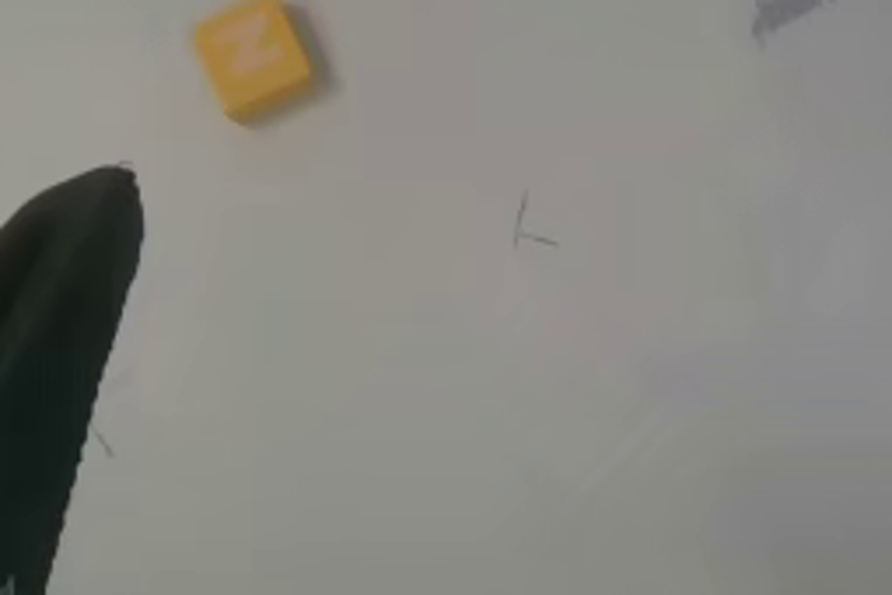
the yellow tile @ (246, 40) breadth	0.029 m.
